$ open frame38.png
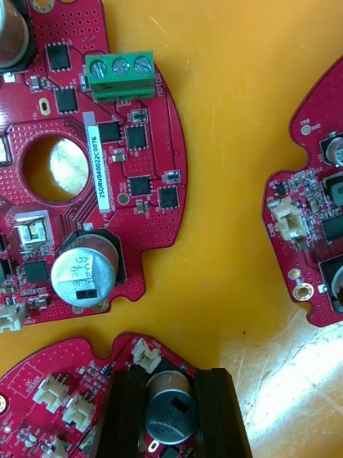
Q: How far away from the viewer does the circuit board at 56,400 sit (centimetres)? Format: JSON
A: {"estimate_cm": 10.3}
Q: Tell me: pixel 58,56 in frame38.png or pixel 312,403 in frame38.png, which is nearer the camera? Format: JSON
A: {"estimate": "pixel 58,56 in frame38.png"}
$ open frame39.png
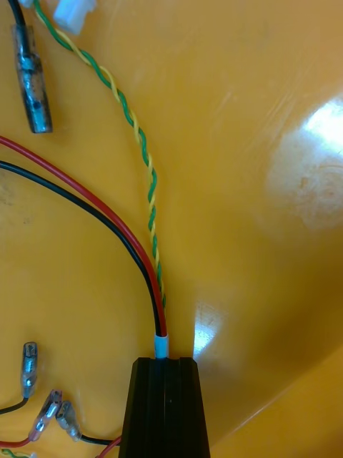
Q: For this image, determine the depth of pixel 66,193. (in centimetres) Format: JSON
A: {"estimate_cm": 7.9}
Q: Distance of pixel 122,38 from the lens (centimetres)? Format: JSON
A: {"estimate_cm": 6.4}
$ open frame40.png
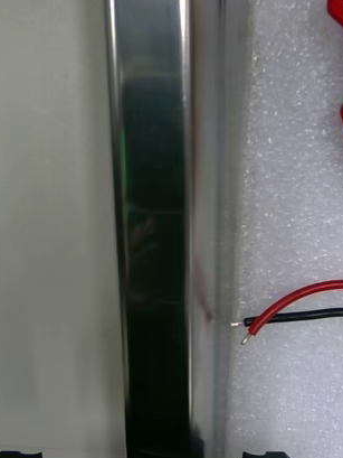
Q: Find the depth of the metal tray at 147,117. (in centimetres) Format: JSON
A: {"estimate_cm": 6.4}
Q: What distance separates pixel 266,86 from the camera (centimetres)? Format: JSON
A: {"estimate_cm": 8.5}
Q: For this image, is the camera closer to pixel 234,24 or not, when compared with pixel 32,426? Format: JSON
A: {"estimate": true}
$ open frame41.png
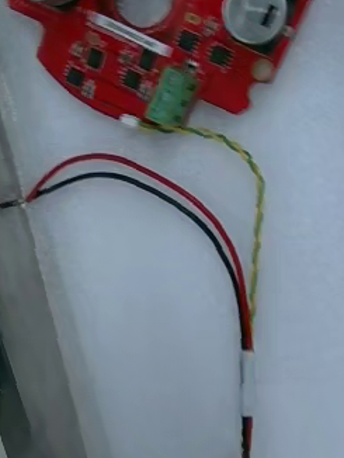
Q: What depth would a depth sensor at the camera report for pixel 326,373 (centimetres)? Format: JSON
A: {"estimate_cm": 18.3}
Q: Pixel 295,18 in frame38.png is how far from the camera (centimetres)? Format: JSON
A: {"estimate_cm": 8.3}
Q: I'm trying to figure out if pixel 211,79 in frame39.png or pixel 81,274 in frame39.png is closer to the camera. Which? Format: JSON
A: {"estimate": "pixel 211,79 in frame39.png"}
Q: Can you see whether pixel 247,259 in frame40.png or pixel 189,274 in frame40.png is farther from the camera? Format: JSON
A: {"estimate": "pixel 247,259 in frame40.png"}
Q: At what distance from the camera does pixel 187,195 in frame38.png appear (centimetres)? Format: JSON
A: {"estimate_cm": 9.6}
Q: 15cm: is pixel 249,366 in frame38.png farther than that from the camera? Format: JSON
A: {"estimate": false}
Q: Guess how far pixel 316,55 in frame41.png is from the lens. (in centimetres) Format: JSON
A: {"estimate_cm": 17.4}
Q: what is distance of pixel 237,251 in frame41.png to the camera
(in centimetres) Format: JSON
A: {"estimate_cm": 18.4}
